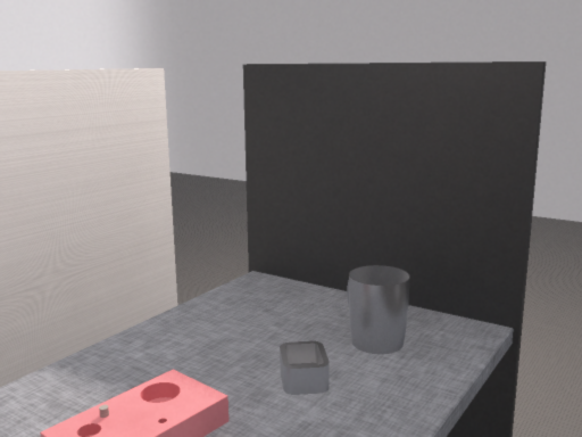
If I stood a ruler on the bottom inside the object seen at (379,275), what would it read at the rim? about 10.6 cm
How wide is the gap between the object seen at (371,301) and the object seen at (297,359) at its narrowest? about 7.8 cm
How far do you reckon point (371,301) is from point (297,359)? about 13.9 cm
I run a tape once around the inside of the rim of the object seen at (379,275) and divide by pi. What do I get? about 9.1 cm
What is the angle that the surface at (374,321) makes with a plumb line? about 3°
